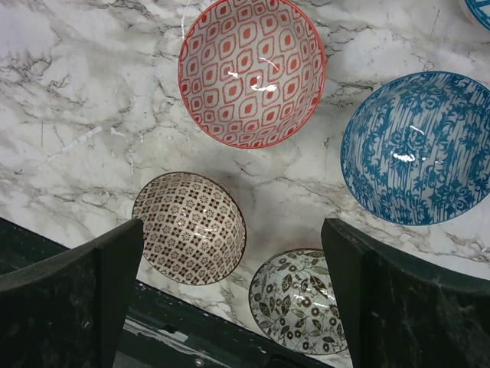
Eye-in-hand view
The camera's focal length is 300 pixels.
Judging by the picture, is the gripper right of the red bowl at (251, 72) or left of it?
Left
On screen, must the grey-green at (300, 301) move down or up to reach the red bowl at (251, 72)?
Up
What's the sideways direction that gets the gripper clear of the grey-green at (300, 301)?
Left
